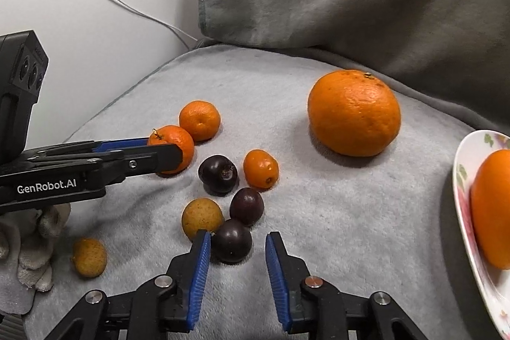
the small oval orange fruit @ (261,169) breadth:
2.3 cm.
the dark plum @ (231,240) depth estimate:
12.3 cm.
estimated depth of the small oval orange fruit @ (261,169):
15.1 cm.
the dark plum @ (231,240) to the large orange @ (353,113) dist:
10.7 cm.
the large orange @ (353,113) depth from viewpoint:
12.7 cm.
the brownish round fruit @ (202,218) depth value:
13.4 cm.
